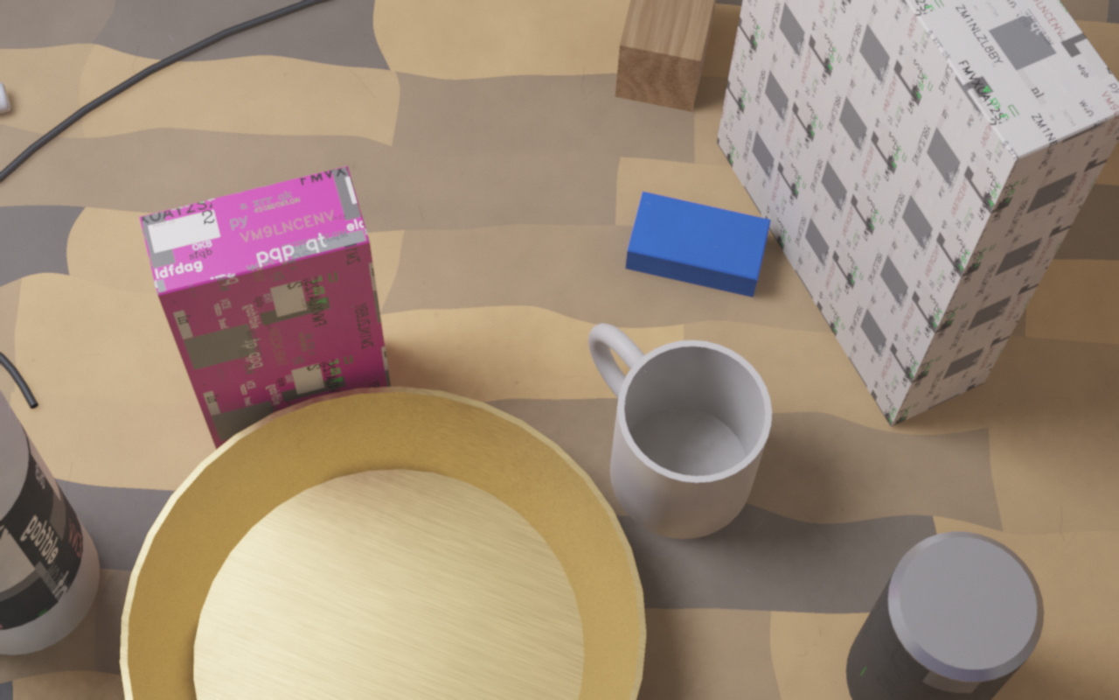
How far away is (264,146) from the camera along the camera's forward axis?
1028 mm

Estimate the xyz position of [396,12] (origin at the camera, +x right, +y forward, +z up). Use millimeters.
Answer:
(-91, 1067, 189)

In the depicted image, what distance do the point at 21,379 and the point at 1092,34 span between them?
24.14 inches

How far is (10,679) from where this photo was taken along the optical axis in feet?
2.961

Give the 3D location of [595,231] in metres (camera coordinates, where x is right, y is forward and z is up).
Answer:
(0.019, 1.011, 0.063)

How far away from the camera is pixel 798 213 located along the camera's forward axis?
96.3 centimetres

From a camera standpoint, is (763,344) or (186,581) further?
(763,344)

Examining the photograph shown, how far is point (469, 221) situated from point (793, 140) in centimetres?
18.5

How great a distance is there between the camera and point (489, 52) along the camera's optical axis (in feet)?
3.467

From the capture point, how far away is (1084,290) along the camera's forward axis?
1002 millimetres

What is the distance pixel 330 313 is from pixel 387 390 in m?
0.077

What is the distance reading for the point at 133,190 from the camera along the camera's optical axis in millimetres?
1015

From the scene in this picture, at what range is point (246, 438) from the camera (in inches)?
35.82

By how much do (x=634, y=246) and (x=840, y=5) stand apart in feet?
0.686

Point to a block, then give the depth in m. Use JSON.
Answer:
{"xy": [698, 244], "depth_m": 0.984}

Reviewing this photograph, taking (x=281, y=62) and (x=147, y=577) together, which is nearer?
(x=147, y=577)

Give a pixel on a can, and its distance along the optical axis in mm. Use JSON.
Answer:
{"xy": [948, 623], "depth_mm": 797}

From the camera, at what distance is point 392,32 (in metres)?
1.061

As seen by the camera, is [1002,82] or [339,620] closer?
[1002,82]
